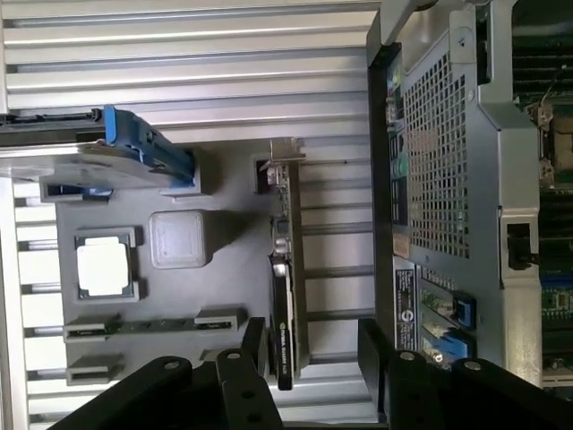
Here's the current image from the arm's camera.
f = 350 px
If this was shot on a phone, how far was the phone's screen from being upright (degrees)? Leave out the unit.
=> 90
